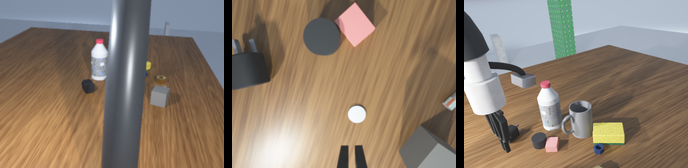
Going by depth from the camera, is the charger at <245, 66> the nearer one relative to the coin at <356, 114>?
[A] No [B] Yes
[B] Yes
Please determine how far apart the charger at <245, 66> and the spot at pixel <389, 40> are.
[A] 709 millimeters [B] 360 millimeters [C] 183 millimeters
[C] 183 millimeters
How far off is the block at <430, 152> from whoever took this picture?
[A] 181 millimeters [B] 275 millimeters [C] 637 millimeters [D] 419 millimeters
[A] 181 millimeters
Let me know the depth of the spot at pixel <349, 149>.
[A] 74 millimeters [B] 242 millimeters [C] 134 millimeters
[B] 242 millimeters
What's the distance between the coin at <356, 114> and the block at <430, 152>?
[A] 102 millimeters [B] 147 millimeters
[A] 102 millimeters
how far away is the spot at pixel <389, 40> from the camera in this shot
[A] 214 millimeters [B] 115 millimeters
[A] 214 millimeters
